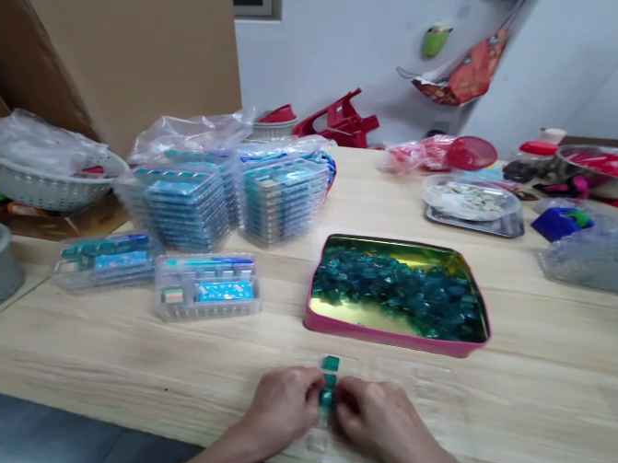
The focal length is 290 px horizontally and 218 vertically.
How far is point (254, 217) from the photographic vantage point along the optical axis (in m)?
0.543

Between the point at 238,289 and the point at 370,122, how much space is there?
1.931 m

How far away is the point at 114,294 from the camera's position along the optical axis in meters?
0.430

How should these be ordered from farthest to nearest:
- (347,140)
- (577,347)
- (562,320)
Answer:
(347,140)
(562,320)
(577,347)

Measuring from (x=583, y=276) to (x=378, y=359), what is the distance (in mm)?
442

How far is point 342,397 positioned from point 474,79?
1880 millimetres

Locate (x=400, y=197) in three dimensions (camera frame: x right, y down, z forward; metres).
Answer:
(0.250, -0.121, 0.860)

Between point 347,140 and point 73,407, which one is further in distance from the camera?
point 347,140

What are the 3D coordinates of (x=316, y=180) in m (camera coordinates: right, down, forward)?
(0.010, -0.120, 0.542)

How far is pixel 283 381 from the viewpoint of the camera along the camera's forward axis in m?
0.270

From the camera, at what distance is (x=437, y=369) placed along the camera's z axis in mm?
381

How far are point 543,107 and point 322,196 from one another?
1545mm

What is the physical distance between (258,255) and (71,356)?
0.354 meters

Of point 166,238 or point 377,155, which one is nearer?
point 166,238

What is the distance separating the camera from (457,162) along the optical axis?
0.950 meters

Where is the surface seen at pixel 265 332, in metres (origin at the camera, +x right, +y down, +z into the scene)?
(-0.064, 0.196, 0.400)

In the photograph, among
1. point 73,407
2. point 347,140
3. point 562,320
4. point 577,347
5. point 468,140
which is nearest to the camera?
point 73,407

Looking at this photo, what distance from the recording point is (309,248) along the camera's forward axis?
0.597 m

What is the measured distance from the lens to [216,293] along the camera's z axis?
38.8 cm

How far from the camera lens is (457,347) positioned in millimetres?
379

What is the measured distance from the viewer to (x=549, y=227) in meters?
0.735

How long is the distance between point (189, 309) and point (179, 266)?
0.276 feet

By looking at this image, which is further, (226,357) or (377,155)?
(377,155)
